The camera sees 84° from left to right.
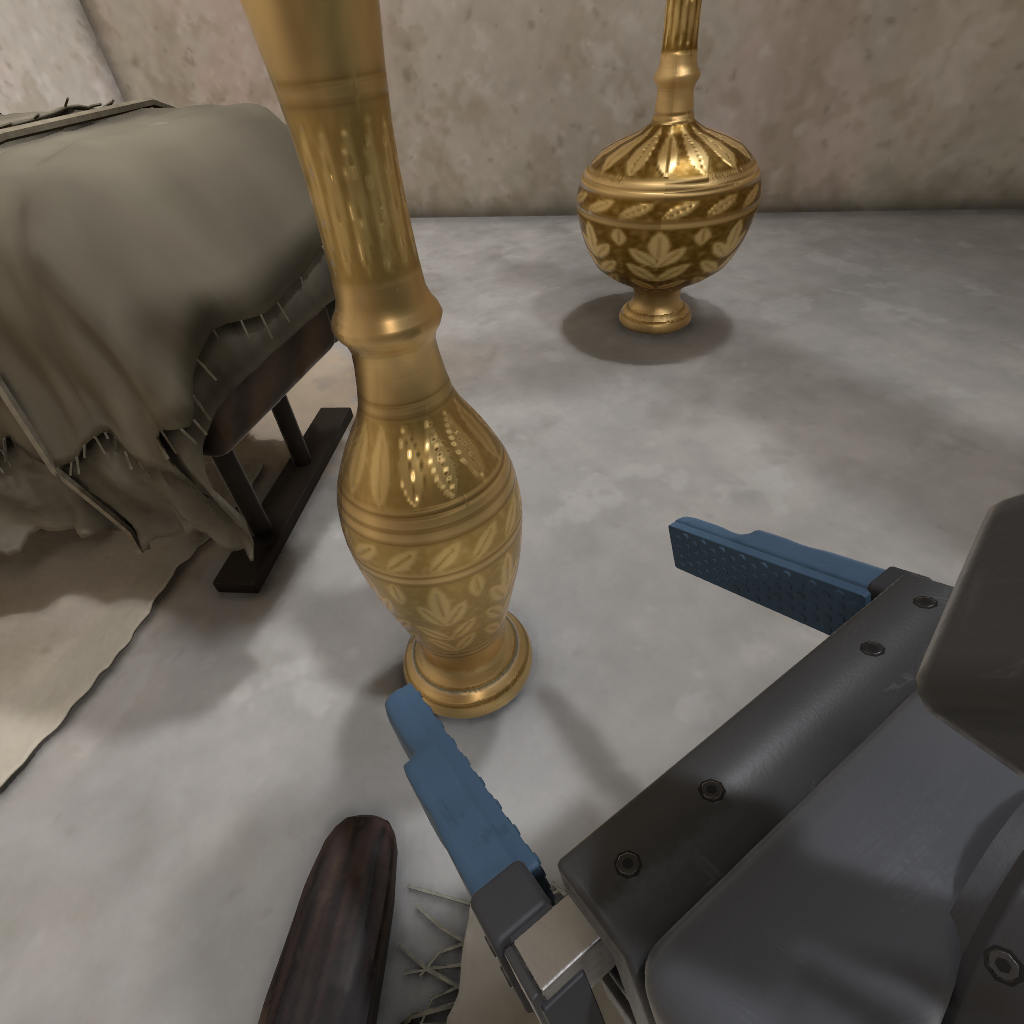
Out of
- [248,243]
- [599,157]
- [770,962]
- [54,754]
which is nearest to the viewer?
[770,962]

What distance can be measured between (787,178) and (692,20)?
52.9 cm

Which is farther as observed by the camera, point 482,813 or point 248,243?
point 248,243

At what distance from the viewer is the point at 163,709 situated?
0.36 meters

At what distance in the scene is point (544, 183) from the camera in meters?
1.03

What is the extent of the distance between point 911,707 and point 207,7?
1380 mm

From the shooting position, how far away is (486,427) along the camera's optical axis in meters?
0.25

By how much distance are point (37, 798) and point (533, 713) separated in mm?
289

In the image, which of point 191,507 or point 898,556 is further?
point 898,556

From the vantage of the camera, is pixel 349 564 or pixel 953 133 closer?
pixel 349 564

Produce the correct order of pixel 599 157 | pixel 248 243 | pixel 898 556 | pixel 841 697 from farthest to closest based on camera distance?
pixel 599 157
pixel 898 556
pixel 248 243
pixel 841 697

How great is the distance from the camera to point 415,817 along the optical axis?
0.992 feet

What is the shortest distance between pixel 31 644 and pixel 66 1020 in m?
0.25

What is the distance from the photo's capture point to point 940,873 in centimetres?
8.4

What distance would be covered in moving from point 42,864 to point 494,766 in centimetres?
24.3

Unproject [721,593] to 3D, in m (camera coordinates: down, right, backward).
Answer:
(0.056, 0.145, -0.394)

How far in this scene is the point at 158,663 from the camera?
389 millimetres

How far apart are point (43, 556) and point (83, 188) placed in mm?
361

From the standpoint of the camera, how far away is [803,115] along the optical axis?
2.879 ft

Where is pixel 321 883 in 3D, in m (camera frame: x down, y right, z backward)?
(0.169, -0.087, -0.258)

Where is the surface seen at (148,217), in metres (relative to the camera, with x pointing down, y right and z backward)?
(-0.135, -0.167, -0.261)

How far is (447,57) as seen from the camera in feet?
3.07

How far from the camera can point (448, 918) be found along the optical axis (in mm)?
268
